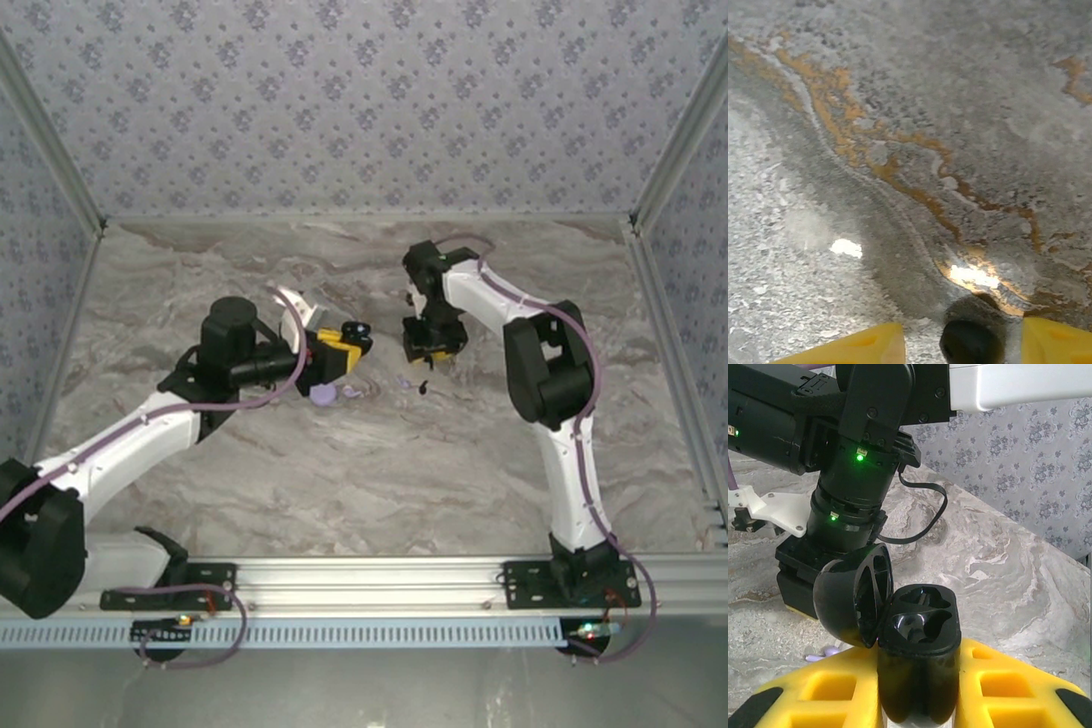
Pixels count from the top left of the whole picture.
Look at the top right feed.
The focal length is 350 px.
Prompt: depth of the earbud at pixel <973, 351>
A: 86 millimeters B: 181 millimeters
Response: A

